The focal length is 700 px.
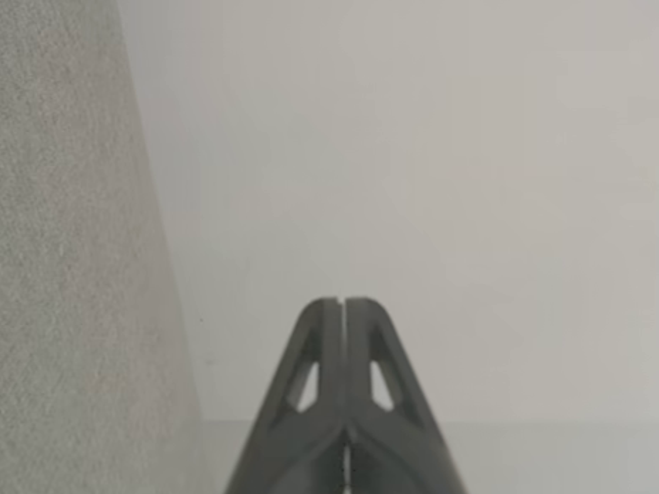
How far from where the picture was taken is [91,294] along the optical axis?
33.0 centimetres

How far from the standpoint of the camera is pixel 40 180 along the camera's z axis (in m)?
0.284

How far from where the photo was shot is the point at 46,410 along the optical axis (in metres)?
0.279

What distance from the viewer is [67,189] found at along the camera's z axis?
309 mm

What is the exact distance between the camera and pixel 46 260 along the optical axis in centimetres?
28.6

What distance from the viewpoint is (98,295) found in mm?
341
